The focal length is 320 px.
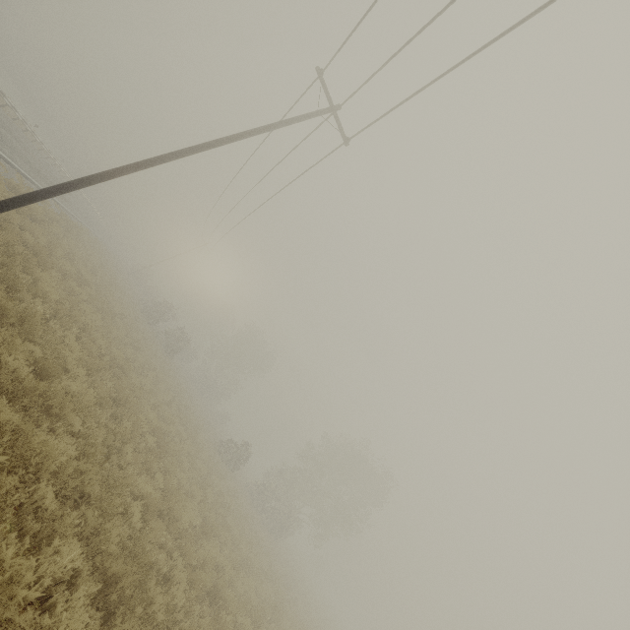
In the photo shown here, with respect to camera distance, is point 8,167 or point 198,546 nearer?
point 198,546

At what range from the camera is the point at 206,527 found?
432 inches

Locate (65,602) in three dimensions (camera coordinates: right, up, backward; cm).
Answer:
(-328, -378, -414)

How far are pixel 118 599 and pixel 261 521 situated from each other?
2791 centimetres

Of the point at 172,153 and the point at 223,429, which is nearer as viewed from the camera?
the point at 172,153

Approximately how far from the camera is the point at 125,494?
22.7ft

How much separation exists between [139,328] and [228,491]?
13.3m

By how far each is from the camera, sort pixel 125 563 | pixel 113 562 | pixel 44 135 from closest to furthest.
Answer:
1. pixel 113 562
2. pixel 125 563
3. pixel 44 135

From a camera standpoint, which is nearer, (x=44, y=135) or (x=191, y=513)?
(x=191, y=513)

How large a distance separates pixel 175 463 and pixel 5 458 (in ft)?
30.3

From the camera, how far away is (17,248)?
31.4 feet

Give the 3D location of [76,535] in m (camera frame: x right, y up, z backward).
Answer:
(-3.99, -3.67, -5.26)

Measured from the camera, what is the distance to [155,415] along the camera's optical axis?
12.3 metres

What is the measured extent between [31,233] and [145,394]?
7.69 metres

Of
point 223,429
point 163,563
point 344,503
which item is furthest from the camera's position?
point 223,429

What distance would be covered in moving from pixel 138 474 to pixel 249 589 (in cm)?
816

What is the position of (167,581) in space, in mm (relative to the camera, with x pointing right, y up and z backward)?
(-3373, -6102, -7219)

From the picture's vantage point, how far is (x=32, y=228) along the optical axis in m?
11.8

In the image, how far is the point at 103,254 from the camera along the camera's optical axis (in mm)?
30359

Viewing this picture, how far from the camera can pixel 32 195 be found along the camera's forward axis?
28.3ft
